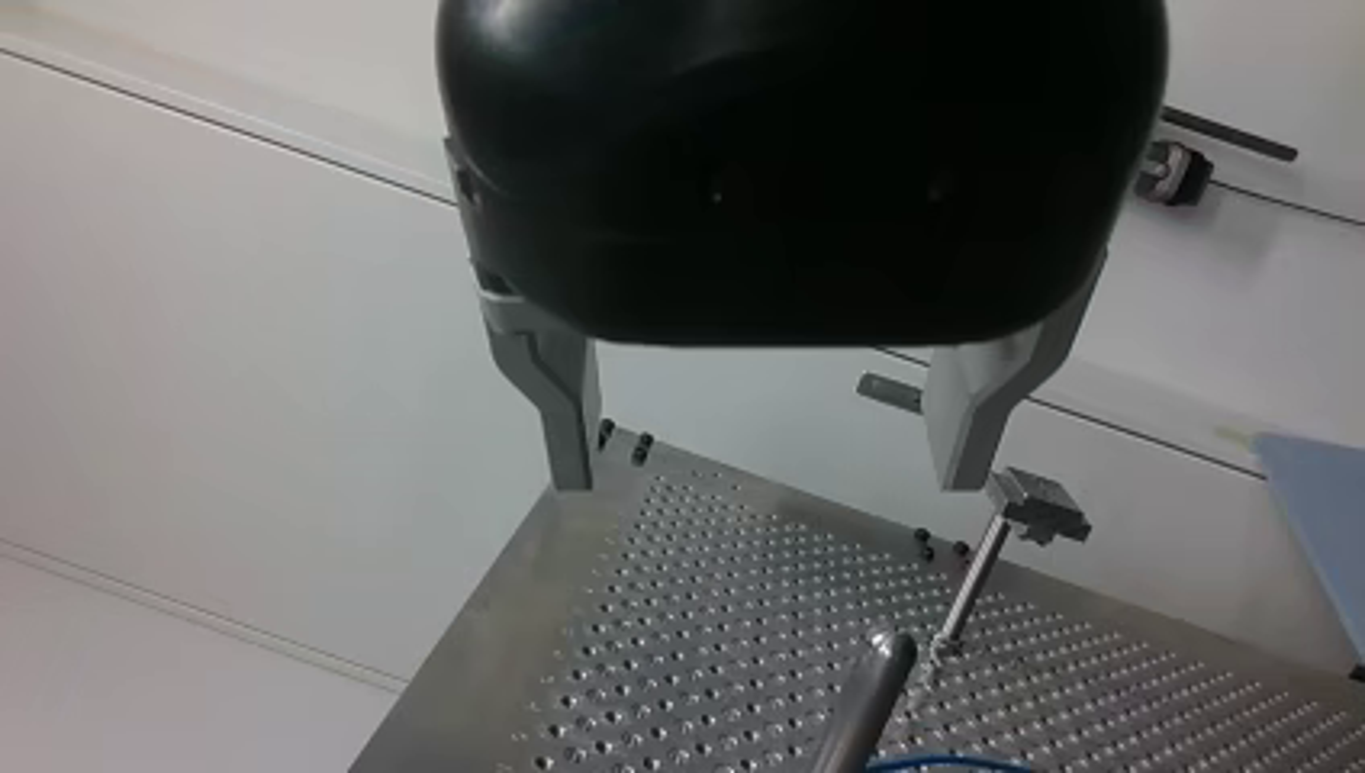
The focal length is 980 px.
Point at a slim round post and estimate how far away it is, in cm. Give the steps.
Location: (870, 690)
Endpoints: (840, 693), (890, 716)
Apparent span = √((890 - 840)² + (716 - 693)²) = 55 px
Actual span ≈ 1.2 cm
Depth = focal length · actual span / apparent span = 980 · 1.2 / 55 = 21.4 cm
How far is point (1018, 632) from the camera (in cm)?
61.1
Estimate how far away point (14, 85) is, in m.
1.16
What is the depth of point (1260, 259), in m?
1.30
